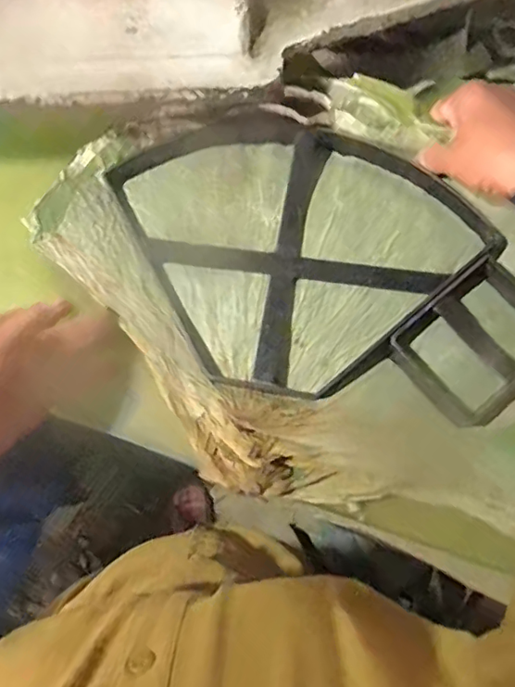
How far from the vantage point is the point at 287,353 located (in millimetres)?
416

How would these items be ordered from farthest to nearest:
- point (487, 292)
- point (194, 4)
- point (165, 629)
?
point (487, 292), point (194, 4), point (165, 629)

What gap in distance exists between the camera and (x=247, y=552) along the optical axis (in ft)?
1.569

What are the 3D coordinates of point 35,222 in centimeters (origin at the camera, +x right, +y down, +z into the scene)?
(-18.0, -9.9, 43.8)

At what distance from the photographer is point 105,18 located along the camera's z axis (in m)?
0.393

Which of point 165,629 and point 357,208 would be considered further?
point 357,208

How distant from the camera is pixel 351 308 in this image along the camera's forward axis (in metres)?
0.420

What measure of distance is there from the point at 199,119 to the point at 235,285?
0.154m

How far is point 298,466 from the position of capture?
0.391m

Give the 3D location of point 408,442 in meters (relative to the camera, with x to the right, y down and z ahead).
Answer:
(0.112, 0.073, 0.398)

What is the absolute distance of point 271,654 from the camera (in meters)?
0.270

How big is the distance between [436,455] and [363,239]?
17.6 centimetres

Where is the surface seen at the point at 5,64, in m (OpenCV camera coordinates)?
(-0.192, -0.213, 0.409)

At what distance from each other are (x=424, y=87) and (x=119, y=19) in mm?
278

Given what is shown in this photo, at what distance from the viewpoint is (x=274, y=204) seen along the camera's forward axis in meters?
0.440

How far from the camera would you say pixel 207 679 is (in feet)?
0.847

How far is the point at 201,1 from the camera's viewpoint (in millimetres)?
389

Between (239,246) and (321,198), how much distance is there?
80 mm

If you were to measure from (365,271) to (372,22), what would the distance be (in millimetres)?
190

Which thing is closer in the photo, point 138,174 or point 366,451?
point 366,451

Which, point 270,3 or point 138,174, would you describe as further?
point 138,174

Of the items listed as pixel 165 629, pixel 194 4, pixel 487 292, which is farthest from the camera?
pixel 487 292

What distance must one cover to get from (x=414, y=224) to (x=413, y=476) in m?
0.199
